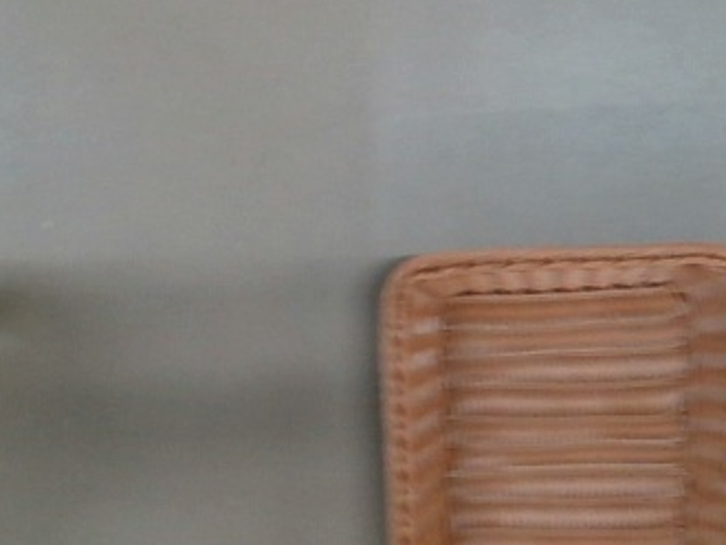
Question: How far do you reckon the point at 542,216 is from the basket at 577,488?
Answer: The distance is about 0.198 metres.

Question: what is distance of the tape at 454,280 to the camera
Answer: I can't see the tape here.

